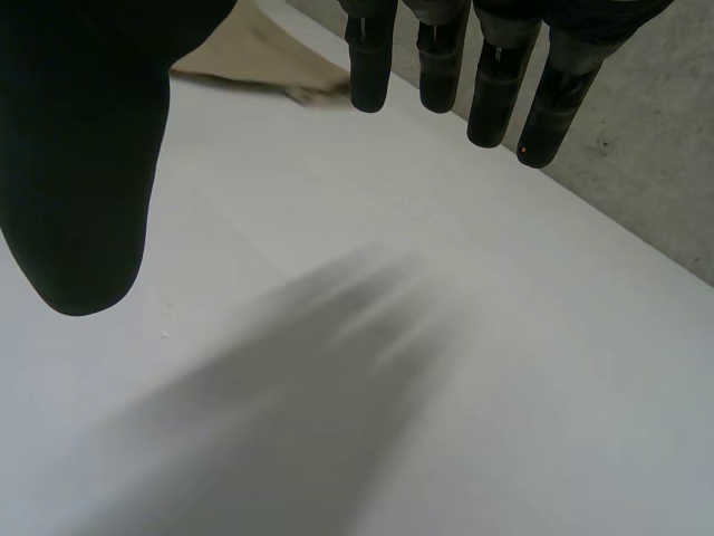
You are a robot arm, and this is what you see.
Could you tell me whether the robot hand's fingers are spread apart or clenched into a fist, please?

The fingers are extended and spread slightly apart, not clenched into a fist.

Checking: how far is the surface at <307, 51> from my camera right now, in inches? Answer in a sentence.

Its depth is about 24.1 inches.

Give me the depth of the point at <262, 61>. Measure in inches. Answer in a sentence.

It's about 20.2 inches away.

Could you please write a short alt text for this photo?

A dark robotic hand reaches over a white surface and casts a soft shadow on it.

By what amount is the surface at <617, 335> deeper than the surface at <90, 515>, in inches? Answer in a sentence.

Depth difference is 8.7 inches.

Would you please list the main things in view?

Dark robotic fingers, white surface, shadow, brown fabric-like item, grey concrete

